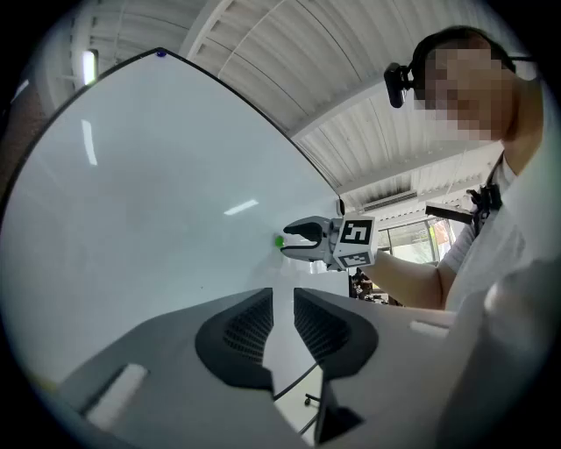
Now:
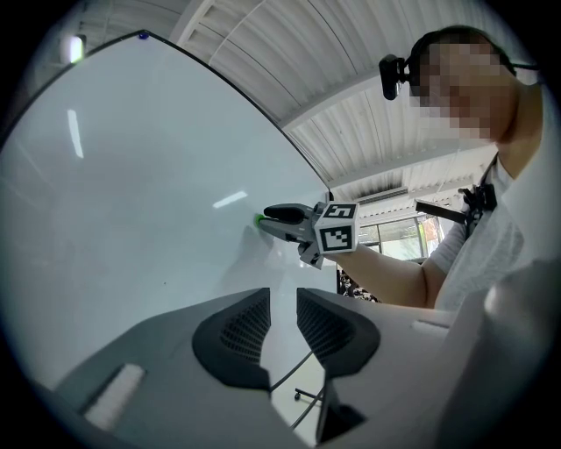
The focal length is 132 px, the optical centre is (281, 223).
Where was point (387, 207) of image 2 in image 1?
[396, 211]
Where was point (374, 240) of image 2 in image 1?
[385, 245]
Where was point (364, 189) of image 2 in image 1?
[373, 194]
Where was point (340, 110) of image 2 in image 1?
[347, 117]
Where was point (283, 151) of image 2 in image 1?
[299, 160]
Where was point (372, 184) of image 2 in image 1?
[381, 189]
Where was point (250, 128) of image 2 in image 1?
[270, 140]
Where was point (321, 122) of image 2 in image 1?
[328, 130]
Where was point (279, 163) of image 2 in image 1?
[297, 172]
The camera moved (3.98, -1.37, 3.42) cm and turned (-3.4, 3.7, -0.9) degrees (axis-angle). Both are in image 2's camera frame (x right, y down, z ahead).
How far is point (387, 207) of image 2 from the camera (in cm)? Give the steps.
Same point in image 1: (396, 211)
Lens distortion: too large to triangulate
Depth ≈ 311.2 cm
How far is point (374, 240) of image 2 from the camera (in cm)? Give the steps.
Same point in image 1: (385, 245)
Lens distortion: too large to triangulate
Depth ≈ 399.0 cm
